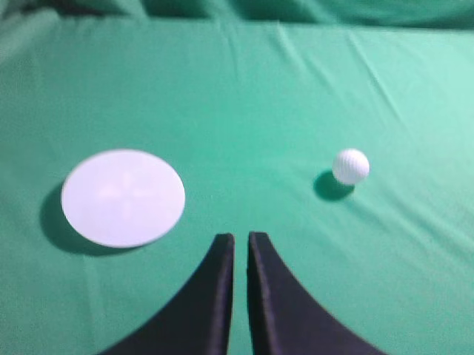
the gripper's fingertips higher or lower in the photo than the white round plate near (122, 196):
lower
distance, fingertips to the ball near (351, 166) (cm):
30.6
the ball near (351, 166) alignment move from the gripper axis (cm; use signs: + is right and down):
(12.1, 7.2)
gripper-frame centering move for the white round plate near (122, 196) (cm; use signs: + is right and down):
(-12.1, 9.1)
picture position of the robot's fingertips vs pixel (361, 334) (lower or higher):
higher
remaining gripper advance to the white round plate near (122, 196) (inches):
9.3
